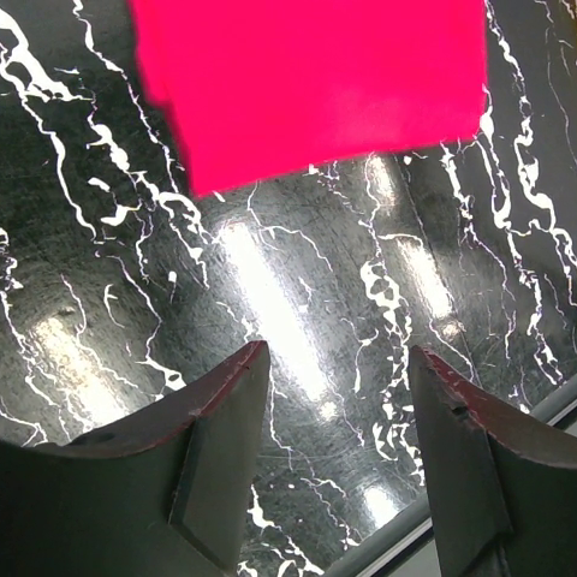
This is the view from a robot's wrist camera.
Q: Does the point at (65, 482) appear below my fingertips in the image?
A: yes
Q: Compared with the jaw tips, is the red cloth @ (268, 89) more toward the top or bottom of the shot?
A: top
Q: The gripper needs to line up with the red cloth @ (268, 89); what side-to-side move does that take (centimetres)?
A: left 4.6 cm
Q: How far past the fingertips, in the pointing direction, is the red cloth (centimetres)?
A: 20.1 cm
